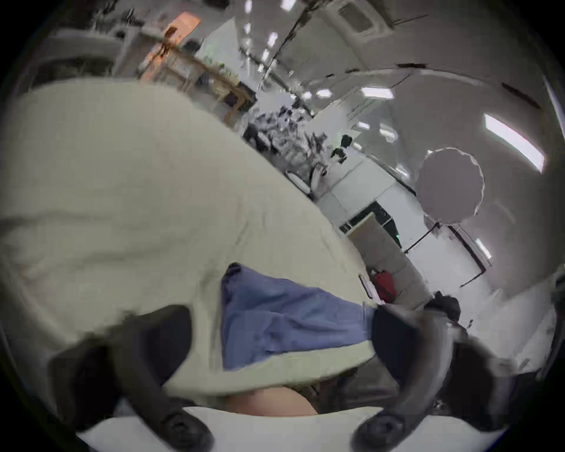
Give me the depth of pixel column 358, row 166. 343.5 centimetres or so.
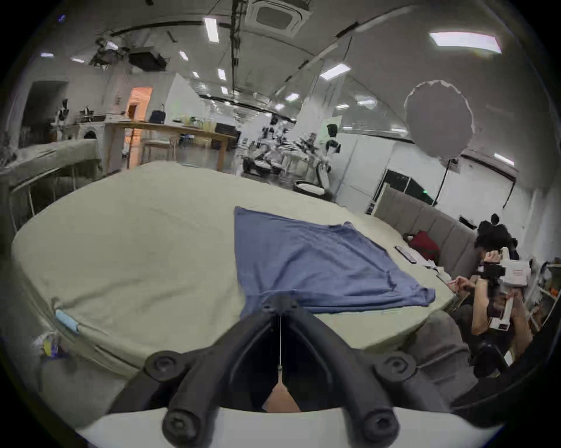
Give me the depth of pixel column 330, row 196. 290.9 centimetres or so.
